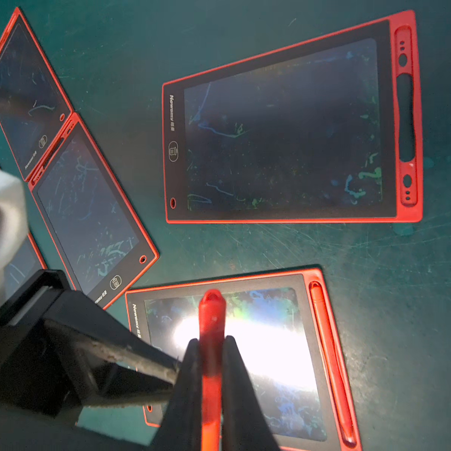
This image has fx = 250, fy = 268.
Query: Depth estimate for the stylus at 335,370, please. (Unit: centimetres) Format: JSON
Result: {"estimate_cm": 21.0}
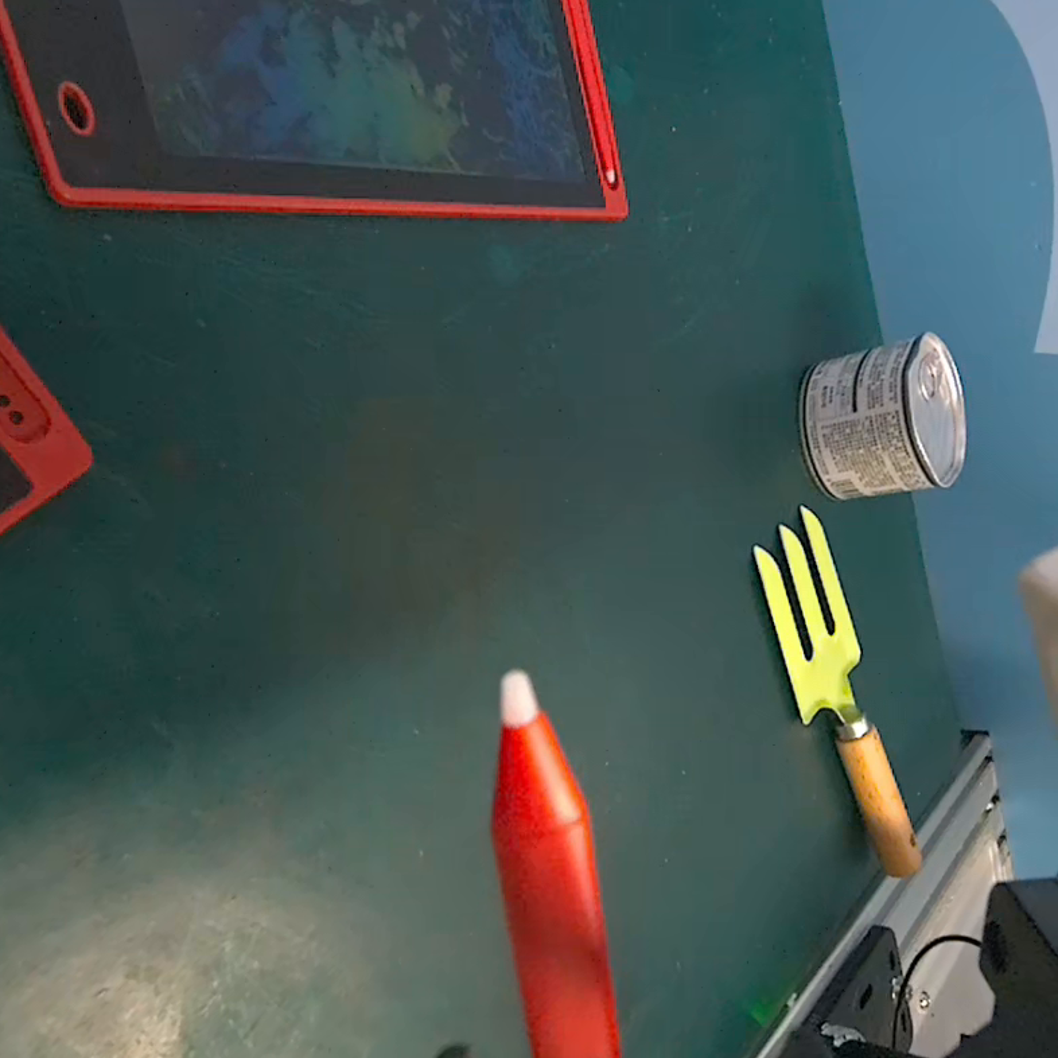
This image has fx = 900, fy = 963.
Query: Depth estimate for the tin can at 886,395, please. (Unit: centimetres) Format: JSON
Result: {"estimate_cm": 43.7}
